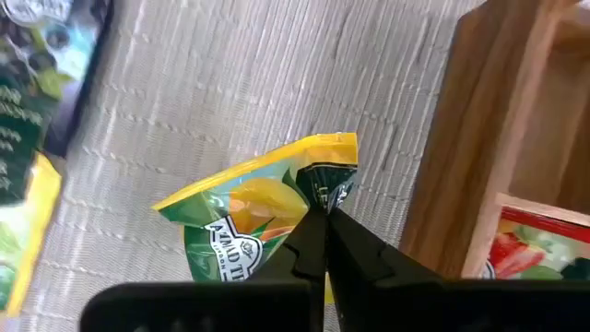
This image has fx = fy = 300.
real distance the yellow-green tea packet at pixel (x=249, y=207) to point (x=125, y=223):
0.069 m.
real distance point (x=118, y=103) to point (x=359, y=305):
0.130 m.
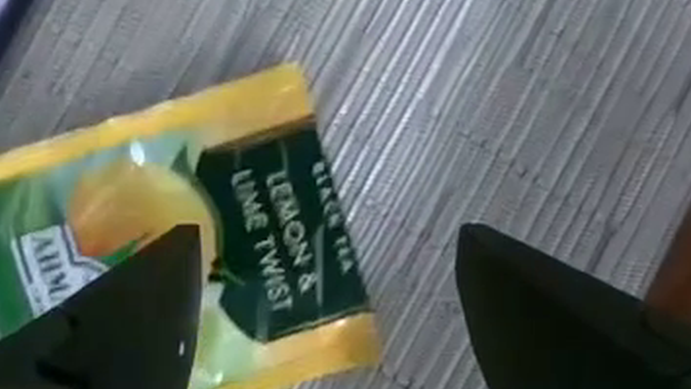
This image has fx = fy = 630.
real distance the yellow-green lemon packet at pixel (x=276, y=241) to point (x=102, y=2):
0.061 m.
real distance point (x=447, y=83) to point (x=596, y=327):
0.081 m.
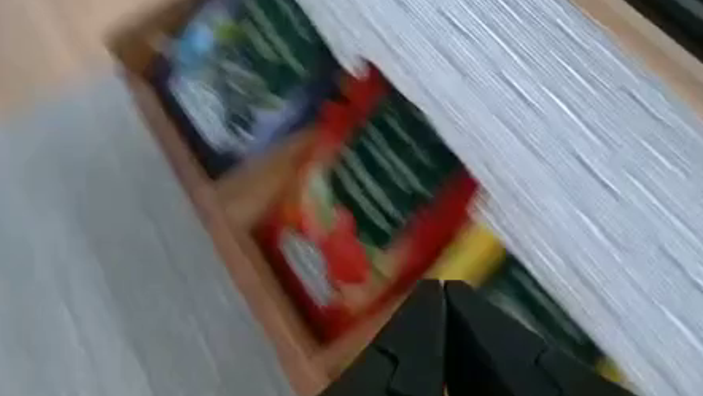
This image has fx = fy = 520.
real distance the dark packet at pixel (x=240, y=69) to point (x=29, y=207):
0.153 m.
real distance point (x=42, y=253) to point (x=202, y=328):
0.098 m.
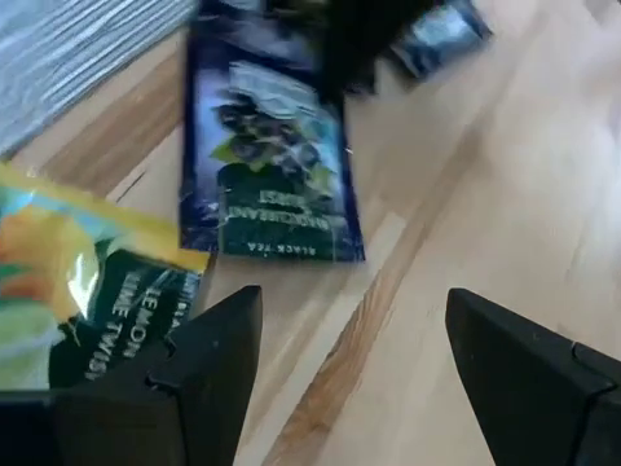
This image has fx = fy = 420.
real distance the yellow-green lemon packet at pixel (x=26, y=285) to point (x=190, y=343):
0.067 m.
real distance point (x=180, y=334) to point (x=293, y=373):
0.072 m.
